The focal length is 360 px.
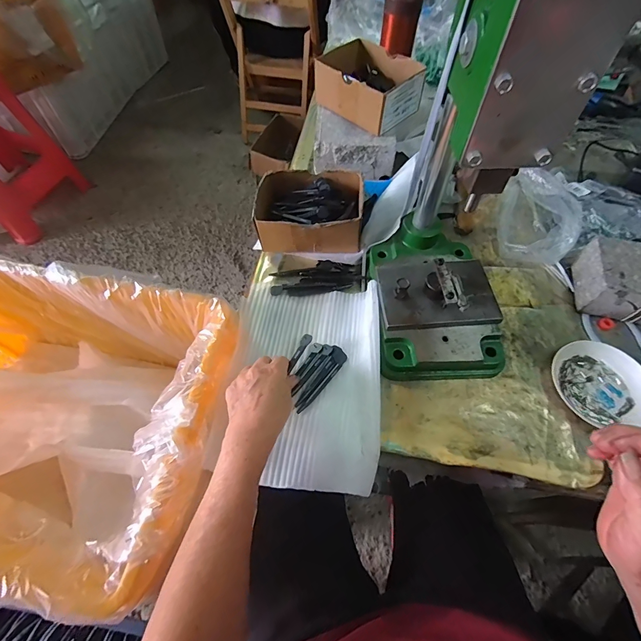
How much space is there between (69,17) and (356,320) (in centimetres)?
152.9

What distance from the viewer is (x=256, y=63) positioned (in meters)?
1.439

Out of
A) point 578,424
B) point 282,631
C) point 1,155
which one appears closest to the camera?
point 282,631

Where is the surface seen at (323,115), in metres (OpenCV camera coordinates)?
(0.005, -0.372, 0.646)

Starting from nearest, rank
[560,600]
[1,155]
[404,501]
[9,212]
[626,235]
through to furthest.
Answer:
[404,501], [626,235], [560,600], [9,212], [1,155]

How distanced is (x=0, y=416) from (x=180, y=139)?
1401mm

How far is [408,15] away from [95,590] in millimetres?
945

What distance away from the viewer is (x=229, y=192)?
1439 millimetres

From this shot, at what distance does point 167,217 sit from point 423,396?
126.3 centimetres

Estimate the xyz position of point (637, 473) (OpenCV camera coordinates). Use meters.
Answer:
(0.218, 0.105, 0.245)

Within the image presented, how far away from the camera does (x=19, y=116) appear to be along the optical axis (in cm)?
116.2

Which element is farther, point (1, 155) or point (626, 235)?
point (1, 155)

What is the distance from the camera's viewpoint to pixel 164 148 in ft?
5.139

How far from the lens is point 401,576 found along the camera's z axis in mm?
444

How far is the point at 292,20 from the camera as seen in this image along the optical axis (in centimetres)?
126.5

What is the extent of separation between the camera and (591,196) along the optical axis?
59.2cm

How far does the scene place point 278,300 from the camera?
1.733 ft

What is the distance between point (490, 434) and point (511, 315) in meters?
0.187

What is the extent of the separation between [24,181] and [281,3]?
106.6 centimetres

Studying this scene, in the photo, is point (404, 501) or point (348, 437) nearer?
point (348, 437)

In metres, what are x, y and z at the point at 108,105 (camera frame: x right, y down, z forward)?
(-0.962, -0.974, 1.612)

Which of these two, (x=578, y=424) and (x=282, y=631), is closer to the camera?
(x=282, y=631)

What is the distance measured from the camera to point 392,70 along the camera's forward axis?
637 mm
